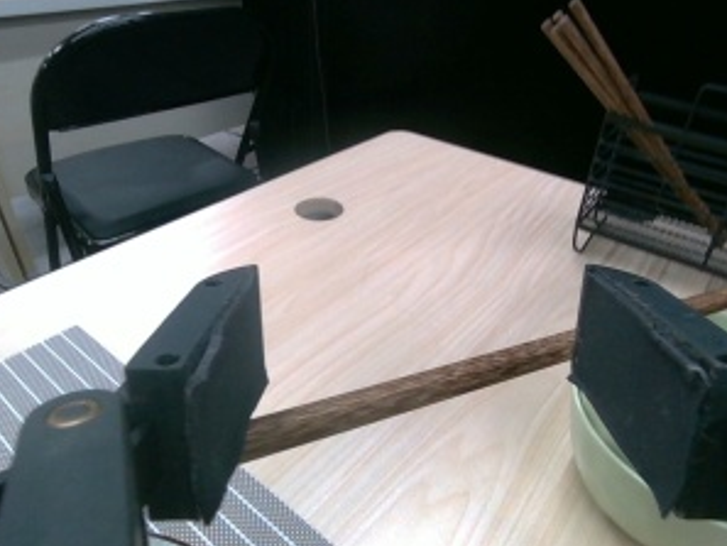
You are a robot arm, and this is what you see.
1. depth of the point at (x=351, y=108) relative to the point at (x=162, y=204), how much more
Tell me briefly.
by 57 centimeters
2. farther from camera: the point at (x=622, y=363) or the point at (x=422, y=236)? Answer in a sentence.
The point at (x=422, y=236) is the more distant one.
3. Which of these two is further from the camera: the point at (x=586, y=468), the point at (x=517, y=410)? Answer in a sentence.
The point at (x=517, y=410) is further away.
4. What's the depth of the point at (x=287, y=495) in this frame? Tell me briefly.
28 centimeters, roughly.
